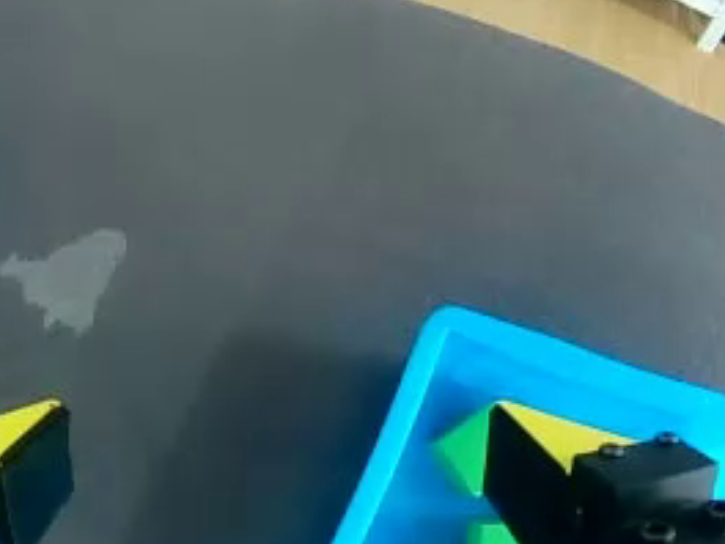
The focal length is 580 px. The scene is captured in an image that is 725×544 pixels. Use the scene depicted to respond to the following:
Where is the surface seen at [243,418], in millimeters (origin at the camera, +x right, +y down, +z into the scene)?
(-53, 68, 258)

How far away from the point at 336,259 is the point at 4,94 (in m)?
0.245

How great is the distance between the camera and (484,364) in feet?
0.746

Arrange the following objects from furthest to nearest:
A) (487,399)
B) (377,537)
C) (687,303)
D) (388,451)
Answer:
(687,303) > (487,399) > (377,537) > (388,451)

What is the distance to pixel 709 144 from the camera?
0.321 metres

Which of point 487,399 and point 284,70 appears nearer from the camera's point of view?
point 487,399

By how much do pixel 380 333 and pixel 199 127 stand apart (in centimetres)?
15.2

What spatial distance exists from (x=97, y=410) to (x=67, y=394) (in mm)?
18

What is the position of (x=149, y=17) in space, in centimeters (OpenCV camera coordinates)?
(-13.8, -16.6, 33.7)

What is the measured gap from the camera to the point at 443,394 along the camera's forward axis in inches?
10.26

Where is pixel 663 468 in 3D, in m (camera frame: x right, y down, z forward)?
(0.046, 0.030, 0.076)

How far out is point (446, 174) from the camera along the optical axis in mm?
305

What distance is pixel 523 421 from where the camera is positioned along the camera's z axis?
0.339 feet

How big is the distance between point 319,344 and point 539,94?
196 millimetres

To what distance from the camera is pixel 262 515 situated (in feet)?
0.797

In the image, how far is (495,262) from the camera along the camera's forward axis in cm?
28.9

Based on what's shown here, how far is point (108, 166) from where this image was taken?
299 mm

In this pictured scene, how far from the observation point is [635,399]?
0.203m

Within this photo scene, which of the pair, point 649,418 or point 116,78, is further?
point 116,78

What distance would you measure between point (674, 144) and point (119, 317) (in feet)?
1.097

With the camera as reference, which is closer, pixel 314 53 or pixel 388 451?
pixel 388 451

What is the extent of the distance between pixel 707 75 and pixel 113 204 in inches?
57.14

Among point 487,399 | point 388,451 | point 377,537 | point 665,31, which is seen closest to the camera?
point 388,451
